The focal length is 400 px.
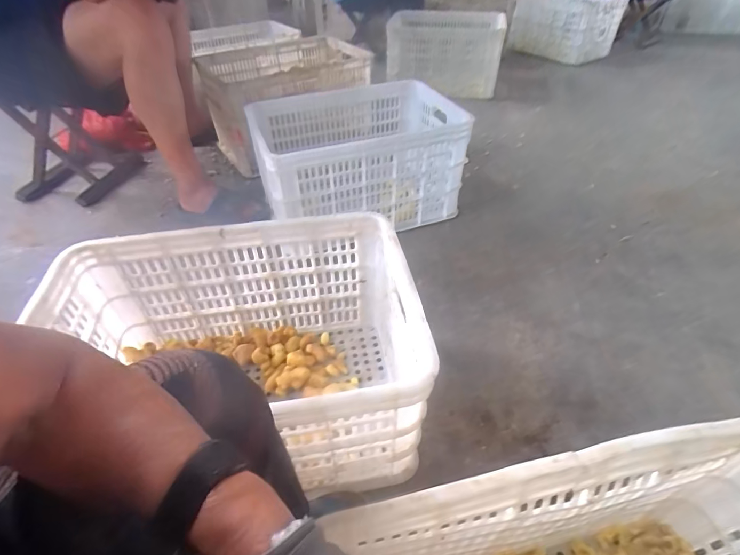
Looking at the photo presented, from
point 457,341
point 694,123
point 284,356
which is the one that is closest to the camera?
point 284,356

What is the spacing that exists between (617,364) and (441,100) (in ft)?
2.653

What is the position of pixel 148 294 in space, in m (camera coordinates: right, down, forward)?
(-0.392, 0.030, 0.707)

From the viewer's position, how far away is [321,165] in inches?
34.99

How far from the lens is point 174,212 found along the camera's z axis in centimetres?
116.7

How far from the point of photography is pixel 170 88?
0.902m

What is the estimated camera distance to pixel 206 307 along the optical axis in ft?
2.495

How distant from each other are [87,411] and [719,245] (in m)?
1.389

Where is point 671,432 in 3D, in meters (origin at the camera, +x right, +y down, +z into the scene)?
(0.302, 0.156, 0.400)

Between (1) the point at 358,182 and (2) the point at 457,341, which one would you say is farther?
(1) the point at 358,182

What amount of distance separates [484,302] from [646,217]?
63.7cm

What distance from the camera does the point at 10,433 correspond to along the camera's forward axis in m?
0.226

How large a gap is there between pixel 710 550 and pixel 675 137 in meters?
1.457

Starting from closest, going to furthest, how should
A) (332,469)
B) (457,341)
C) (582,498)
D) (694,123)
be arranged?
(582,498)
(332,469)
(457,341)
(694,123)

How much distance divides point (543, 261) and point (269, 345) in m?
0.708

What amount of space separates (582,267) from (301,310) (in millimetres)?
713

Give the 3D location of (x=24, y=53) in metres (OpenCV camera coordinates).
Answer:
(-0.768, -0.499, 0.888)

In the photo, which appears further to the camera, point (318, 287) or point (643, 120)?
point (643, 120)

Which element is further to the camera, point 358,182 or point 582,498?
point 358,182

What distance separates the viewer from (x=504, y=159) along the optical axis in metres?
1.458

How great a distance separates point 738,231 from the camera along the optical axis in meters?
1.104

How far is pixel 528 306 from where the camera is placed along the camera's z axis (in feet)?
2.944

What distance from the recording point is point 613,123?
1.639 meters
